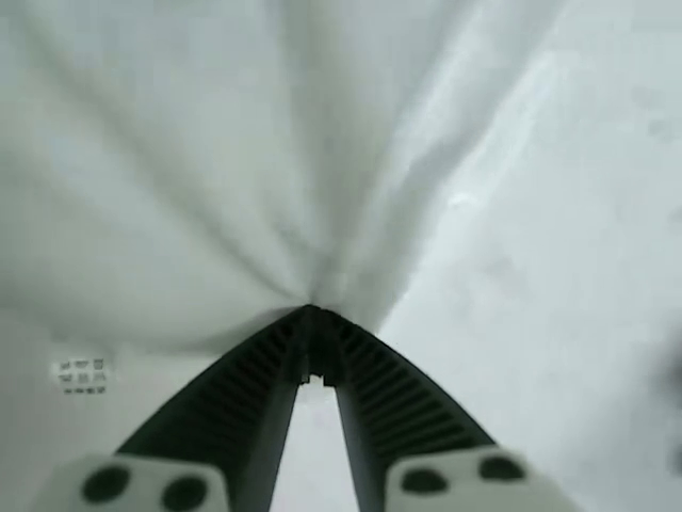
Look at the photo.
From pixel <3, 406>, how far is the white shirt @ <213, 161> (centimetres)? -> 9.1 cm
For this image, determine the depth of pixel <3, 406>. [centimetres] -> 13.1 cm
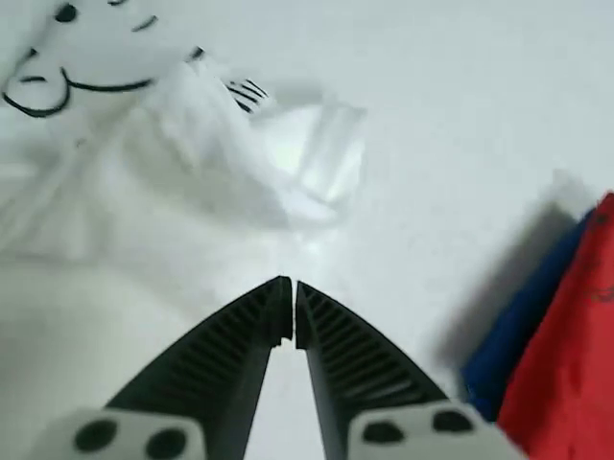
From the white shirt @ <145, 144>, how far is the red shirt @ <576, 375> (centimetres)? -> 23.0 cm
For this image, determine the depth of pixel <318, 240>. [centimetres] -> 23.0 cm
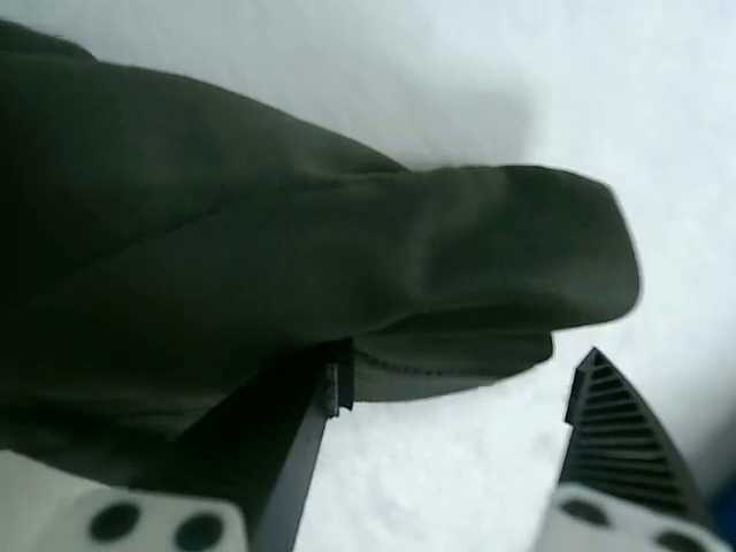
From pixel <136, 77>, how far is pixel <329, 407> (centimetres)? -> 8.1 cm
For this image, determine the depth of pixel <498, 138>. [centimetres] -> 10.8 cm
